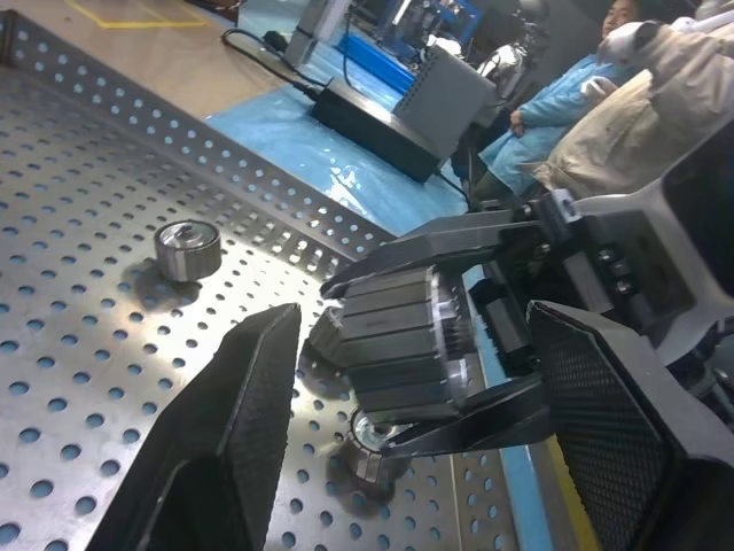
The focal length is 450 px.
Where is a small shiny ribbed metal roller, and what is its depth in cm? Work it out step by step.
Location: (189, 243)
Endpoints: (157, 255), (221, 246)
Size in the image = √((221 − 157)² + (255 − 246)²) = 65 px
True size ≈ 3.4 cm
Depth = focal length × true size / size in the image = 450 × 3.4 / 65 = 23.5 cm
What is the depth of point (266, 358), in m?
0.083
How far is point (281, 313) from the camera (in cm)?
9.9
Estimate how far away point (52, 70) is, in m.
0.332
